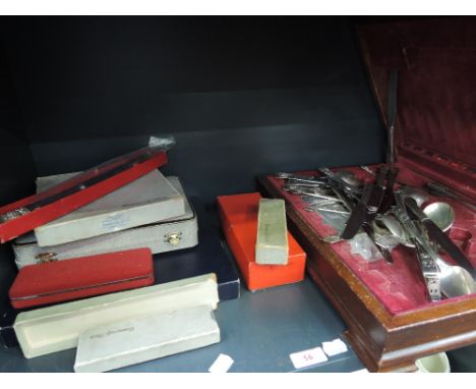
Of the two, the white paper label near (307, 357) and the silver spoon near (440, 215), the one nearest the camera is the white paper label.
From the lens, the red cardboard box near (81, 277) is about 49.8 cm away.
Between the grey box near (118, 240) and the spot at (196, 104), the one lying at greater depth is the spot at (196, 104).
